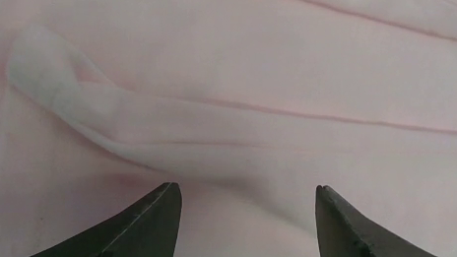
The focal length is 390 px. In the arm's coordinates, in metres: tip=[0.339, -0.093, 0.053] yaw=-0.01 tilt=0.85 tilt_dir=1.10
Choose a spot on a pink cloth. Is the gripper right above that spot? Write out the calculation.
Pink cloth: at (252, 47)
Spot straight below the gripper: (208, 169)
Error right in the image: about 0.023 m
Error up in the image: about 0.060 m
Image right, in the arm's axes = (cos(yaw), sin(yaw)) = (cos(-0.01), sin(-0.01)) = (1.000, -0.010)
Image up, in the arm's axes = (-sin(yaw), cos(yaw)) = (0.010, 1.000)
Move = error right * image right + error up * image up = 0.023 * (1.000, -0.010) + 0.060 * (0.010, 1.000) = (0.024, 0.060) m
New position = tip + move = (0.339, -0.093) + (0.024, 0.060) = (0.363, -0.033) m
Length of the move = sqrt(0.024^2 + 0.060^2) = 0.065 m
Lined up (within 0.02 m)? 0.065 >= 0.02, so no
